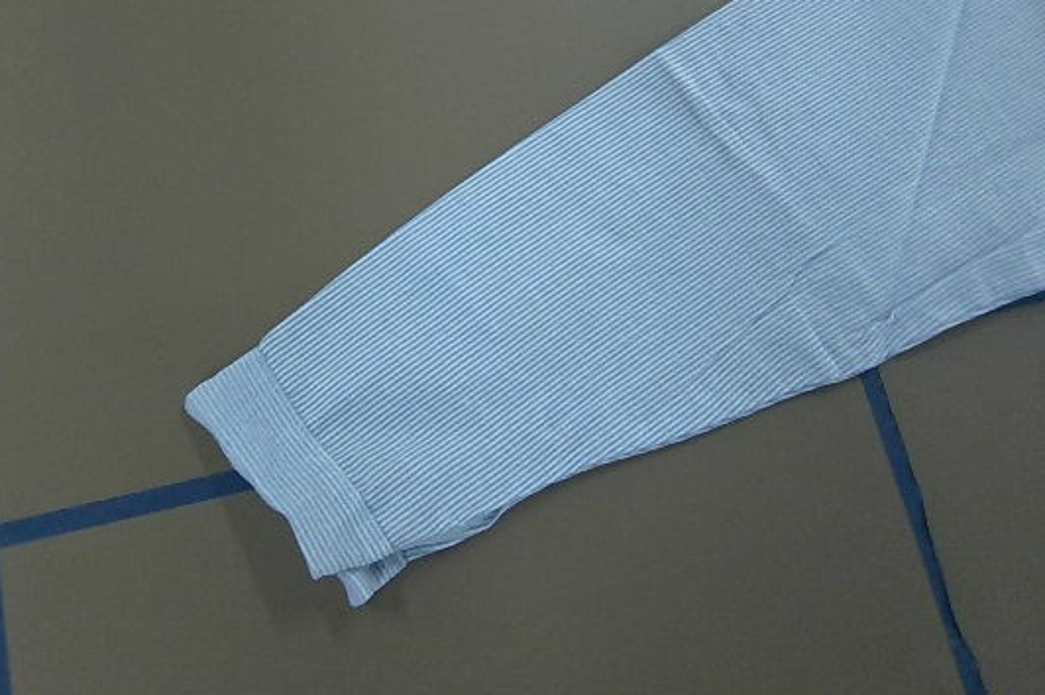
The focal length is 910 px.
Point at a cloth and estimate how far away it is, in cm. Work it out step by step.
Location: (802, 189)
Endpoints: (598, 91), (776, 402)
Size in pixels = √((776 − 598)² + (402 − 91)²) = 358 px
Real size ≈ 16.9 cm
Distance from the camera = focal length × real size / size in pixels = 910 × 16.9 / 358 = 43.0 cm
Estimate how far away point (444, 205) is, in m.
0.43
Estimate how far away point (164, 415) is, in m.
0.40
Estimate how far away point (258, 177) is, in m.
0.43
